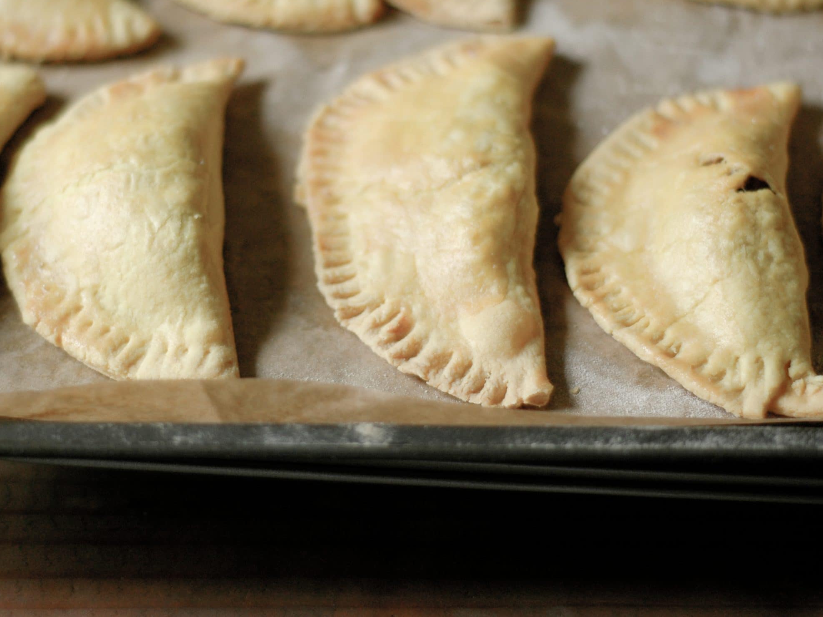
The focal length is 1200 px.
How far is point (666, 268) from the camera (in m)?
0.362
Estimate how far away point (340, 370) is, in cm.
35.0
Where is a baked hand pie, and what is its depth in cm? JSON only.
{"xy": [436, 216], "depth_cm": 36.6}
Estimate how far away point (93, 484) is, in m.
0.339
